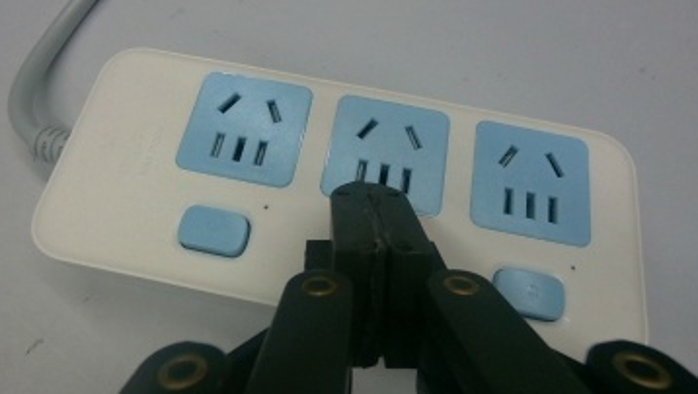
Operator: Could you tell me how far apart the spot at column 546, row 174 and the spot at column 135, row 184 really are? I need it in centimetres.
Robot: 11.7 centimetres
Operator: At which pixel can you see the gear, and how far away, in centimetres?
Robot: not visible
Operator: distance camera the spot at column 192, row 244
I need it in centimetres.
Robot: 10.9 centimetres
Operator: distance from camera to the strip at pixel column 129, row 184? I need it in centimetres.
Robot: 11.5 centimetres
